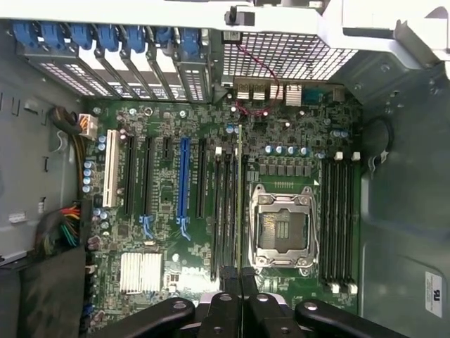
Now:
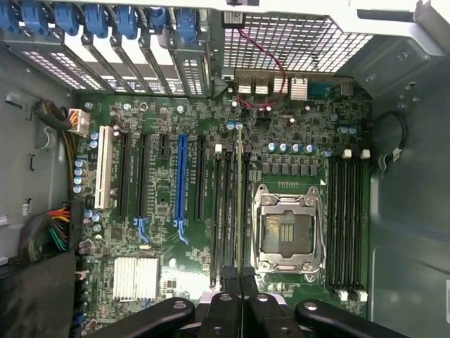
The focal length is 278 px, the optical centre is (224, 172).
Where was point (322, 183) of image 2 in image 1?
[315, 183]
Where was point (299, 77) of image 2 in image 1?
[294, 84]
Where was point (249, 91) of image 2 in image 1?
[247, 97]
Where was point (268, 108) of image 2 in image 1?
[265, 113]
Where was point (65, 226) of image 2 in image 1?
[75, 223]
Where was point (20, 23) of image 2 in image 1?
[39, 38]
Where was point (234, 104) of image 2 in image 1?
[233, 109]
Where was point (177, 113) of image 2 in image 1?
[180, 118]
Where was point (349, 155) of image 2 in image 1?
[341, 157]
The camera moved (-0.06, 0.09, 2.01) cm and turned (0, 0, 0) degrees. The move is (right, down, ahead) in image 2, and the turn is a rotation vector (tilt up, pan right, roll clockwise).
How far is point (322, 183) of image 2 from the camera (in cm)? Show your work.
In image 1: (315, 183)
Lens distortion: small
Corrected for the turn = (315, 183) rotated by (0, 0, 0) degrees = (315, 183)
Shift in x = 315 - 322 = -7 px, too small to triangulate
Depth by eye ≈ 30.0 cm
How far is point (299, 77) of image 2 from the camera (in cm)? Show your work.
In image 1: (294, 84)
Lens distortion: small
Corrected for the turn = (294, 84) rotated by (0, 0, 0) degrees = (294, 84)
Shift in y = 84 - 77 = 7 px, too small to triangulate
Depth by eye ≈ 27.4 cm
